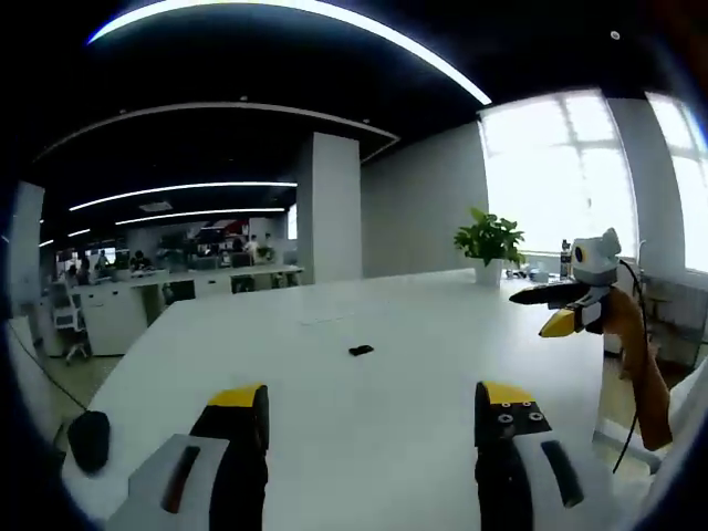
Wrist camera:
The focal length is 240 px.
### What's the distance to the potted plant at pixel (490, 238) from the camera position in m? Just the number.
0.96

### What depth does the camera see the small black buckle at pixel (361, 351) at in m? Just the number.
0.39

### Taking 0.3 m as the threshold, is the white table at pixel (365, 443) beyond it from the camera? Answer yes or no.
No.

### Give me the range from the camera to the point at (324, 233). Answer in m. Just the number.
3.05

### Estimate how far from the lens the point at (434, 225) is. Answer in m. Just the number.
2.92

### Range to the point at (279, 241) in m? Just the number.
5.11

